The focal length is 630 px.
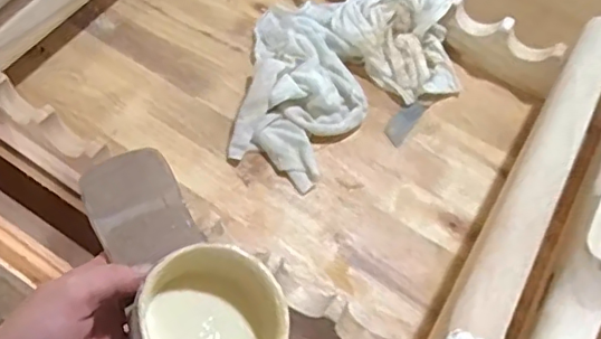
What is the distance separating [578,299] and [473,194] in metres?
0.144

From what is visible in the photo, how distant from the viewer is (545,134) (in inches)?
20.13

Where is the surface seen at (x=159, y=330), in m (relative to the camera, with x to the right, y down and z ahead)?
(-0.077, 0.087, 0.335)

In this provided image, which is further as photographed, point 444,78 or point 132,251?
point 444,78

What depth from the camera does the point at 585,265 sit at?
43.4 cm

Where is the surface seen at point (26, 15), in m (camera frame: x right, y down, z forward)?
(-0.217, -0.123, 0.465)

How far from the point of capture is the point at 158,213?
0.396 m

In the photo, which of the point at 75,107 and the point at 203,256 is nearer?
the point at 203,256

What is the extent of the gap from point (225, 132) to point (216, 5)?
15.3 cm

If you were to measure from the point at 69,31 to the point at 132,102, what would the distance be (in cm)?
9.2

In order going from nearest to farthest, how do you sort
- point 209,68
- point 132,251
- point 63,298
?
1. point 63,298
2. point 132,251
3. point 209,68

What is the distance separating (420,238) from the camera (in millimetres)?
523

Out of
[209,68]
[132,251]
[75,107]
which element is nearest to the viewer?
[132,251]

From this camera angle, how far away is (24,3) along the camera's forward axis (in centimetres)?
45.9

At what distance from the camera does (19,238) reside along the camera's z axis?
0.592m

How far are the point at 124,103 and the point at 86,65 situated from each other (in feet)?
0.175

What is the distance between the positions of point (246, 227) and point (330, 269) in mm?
70

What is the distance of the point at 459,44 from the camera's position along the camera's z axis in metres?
0.631

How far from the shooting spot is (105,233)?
375 millimetres

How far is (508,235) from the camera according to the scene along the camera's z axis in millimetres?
440

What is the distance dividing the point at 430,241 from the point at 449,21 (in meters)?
0.220

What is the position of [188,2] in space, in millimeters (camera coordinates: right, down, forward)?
(-110, -163, 602)
